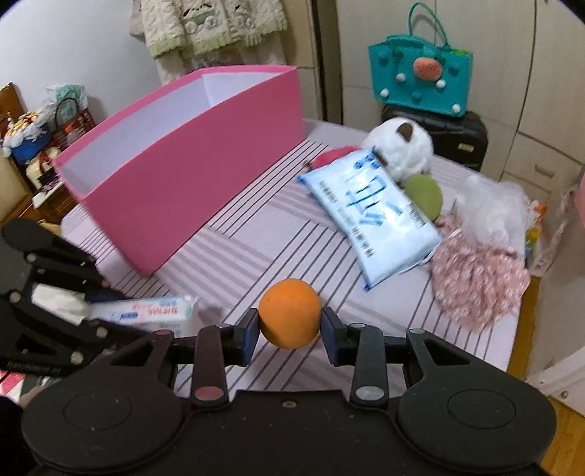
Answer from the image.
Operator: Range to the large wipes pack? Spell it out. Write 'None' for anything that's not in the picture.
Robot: twenty-two centimetres
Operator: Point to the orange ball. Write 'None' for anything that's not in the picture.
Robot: (290, 318)
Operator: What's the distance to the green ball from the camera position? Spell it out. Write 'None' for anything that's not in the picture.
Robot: twenty-three centimetres
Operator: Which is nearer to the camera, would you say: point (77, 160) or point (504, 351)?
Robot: point (504, 351)
